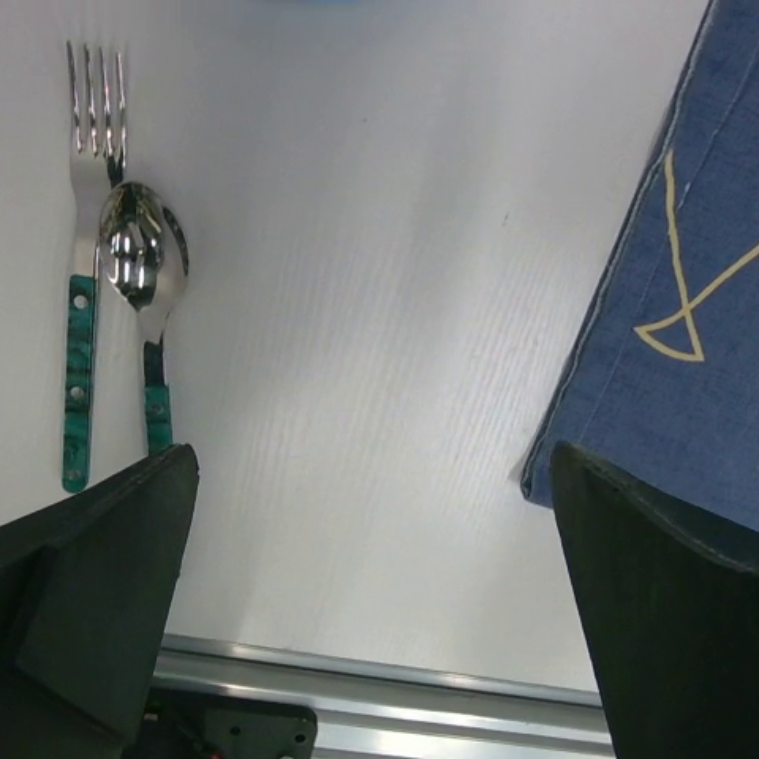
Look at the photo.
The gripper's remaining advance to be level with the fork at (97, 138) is 18.4 cm.
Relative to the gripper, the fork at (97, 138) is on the left.
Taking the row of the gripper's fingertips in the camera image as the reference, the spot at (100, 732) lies below it.
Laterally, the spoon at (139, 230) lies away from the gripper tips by 10.2 cm left.
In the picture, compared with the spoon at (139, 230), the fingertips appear lower.
